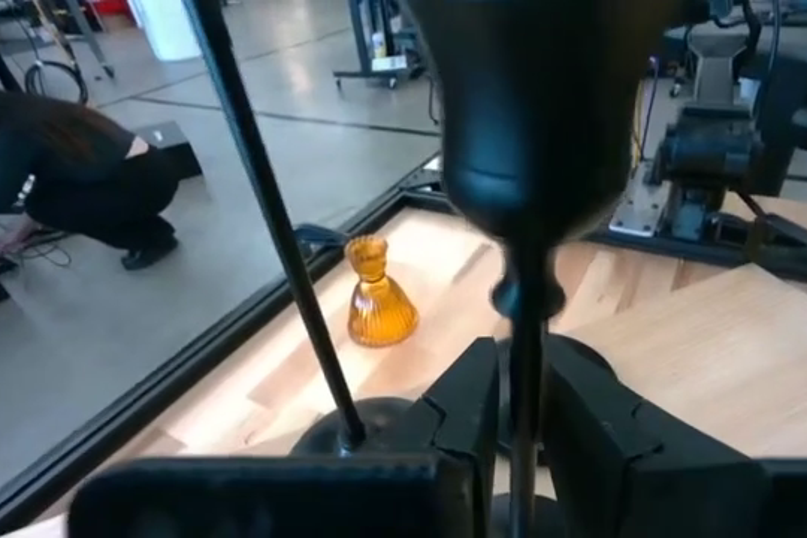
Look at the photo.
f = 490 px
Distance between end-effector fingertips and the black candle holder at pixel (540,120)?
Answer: 5.9 centimeters.
